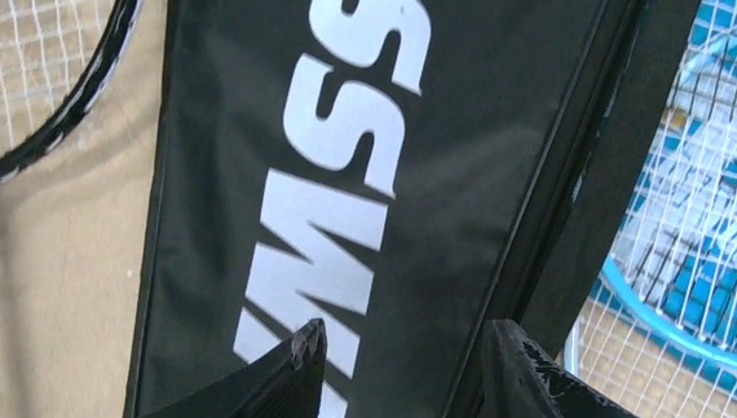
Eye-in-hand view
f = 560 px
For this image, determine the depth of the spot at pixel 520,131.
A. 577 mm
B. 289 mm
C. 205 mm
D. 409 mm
C.
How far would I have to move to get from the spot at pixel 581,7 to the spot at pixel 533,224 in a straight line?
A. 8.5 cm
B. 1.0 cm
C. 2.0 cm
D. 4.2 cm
A.
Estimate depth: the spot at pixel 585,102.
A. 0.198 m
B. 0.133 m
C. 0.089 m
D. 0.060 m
A.
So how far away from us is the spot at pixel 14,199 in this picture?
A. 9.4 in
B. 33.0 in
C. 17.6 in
A.
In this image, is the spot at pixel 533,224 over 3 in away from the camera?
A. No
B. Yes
B.
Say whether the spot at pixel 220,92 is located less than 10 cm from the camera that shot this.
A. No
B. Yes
A.
